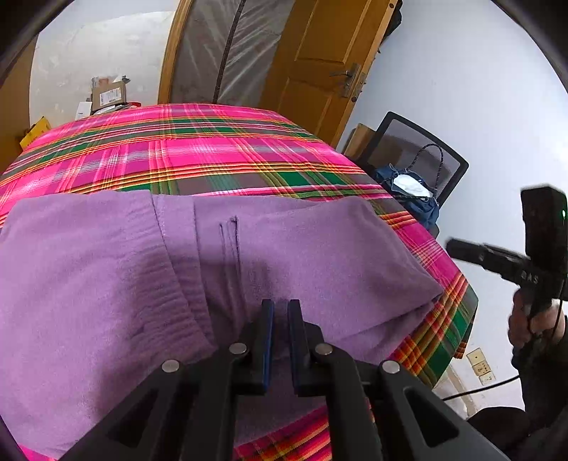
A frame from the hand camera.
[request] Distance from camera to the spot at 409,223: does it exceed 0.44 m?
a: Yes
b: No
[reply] b: No
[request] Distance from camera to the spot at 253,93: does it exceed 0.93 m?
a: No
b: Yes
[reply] b: Yes
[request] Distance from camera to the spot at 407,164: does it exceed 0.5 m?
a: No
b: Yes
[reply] b: Yes
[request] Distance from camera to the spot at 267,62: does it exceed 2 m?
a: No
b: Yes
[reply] a: No
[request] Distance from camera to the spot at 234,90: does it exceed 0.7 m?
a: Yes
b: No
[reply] a: Yes
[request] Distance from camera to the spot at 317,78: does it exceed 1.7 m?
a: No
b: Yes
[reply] a: No
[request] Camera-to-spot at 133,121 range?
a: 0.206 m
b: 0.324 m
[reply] b: 0.324 m
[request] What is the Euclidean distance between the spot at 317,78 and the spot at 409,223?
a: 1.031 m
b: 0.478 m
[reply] a: 1.031 m
